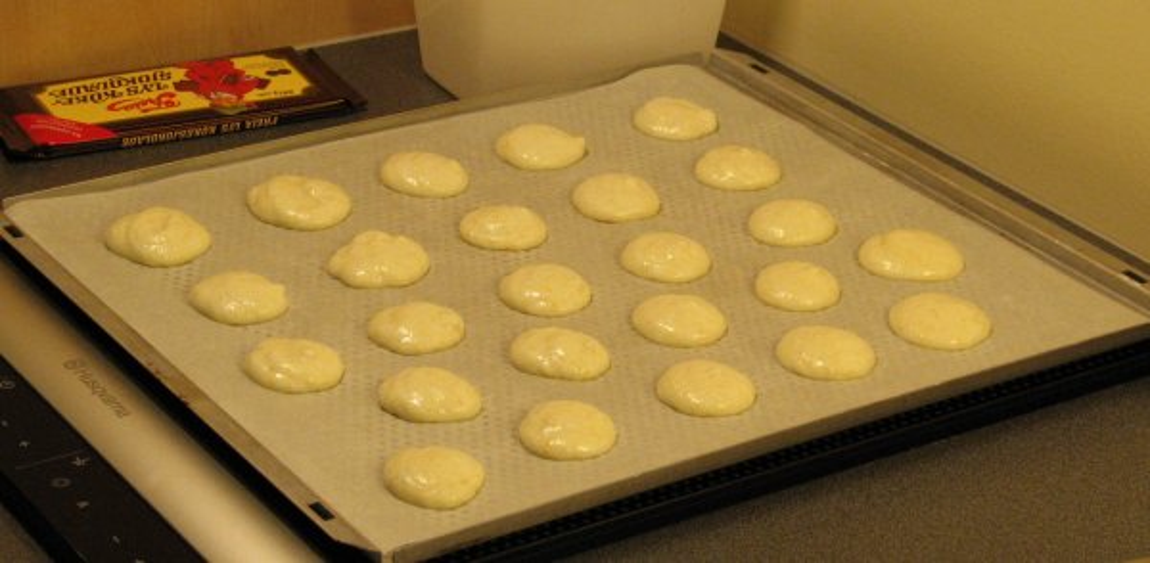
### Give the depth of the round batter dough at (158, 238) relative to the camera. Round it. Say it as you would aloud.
One hundred thirteen centimetres.

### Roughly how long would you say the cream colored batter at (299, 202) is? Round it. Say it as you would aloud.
Five centimetres.

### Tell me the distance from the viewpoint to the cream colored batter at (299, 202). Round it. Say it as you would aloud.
One hundred seventeen centimetres.

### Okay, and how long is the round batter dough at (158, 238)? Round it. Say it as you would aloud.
Five centimetres.

